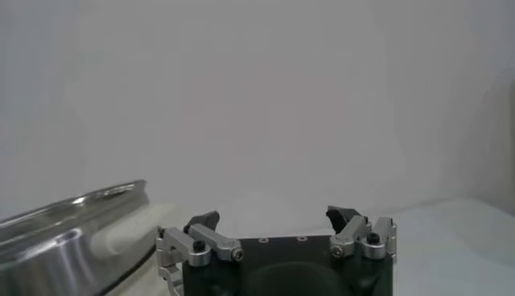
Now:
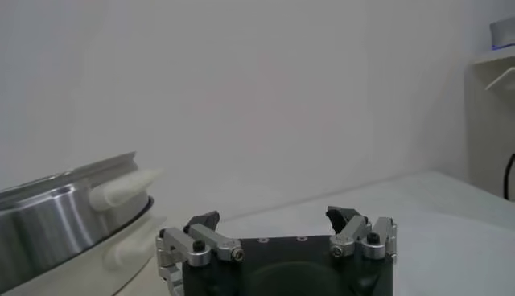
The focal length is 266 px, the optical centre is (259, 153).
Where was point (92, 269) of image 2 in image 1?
out of view
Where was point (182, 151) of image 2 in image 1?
[198, 170]
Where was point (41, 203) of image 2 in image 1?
[44, 253]
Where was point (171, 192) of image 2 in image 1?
[187, 212]
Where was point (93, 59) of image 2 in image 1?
[109, 77]
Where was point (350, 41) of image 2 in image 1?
[376, 54]
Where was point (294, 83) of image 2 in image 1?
[315, 99]
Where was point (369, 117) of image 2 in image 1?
[397, 134]
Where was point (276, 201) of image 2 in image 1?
[296, 223]
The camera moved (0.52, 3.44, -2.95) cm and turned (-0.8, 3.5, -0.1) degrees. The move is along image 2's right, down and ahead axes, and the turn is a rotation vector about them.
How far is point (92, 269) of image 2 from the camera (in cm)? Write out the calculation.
Match in image 1: out of view, so can't triangulate
Estimated depth ≈ 25.7 cm
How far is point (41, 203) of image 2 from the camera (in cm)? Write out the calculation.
Match in image 1: (44, 253)
Lens distortion: small
Without the rotation = (44, 253) rotated by (0.8, -3.5, 0.1) degrees = (17, 254)
Shift in y = 254 - 203 = 51 px
Pixels from centre = 254 - 153 = 101 px
Depth = (focal length * move down - pixels from centre * move ahead) / shift = (266 * 3.44 - 101 * (-2.95)) / 51 = (915.04 - (-297.95)) / 51 = 1212.99 / 51 = 23.8 cm
